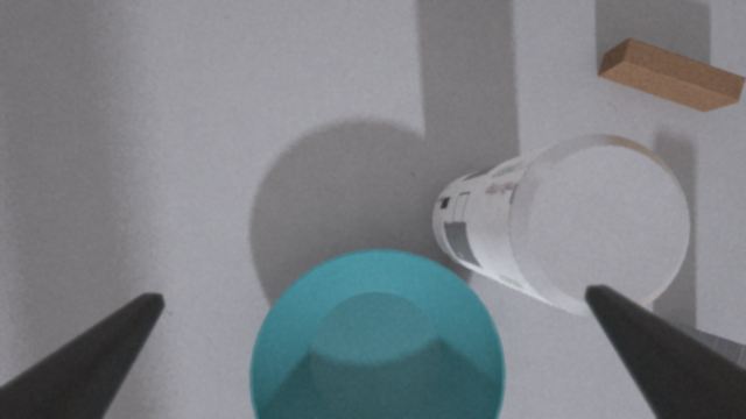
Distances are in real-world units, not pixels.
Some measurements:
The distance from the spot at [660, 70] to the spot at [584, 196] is 16.3cm.
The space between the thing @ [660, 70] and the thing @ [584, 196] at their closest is 8.3cm.
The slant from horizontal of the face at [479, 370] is 52 degrees.
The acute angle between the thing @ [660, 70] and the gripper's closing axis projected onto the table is 19 degrees.
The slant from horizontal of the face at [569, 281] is 0 degrees.
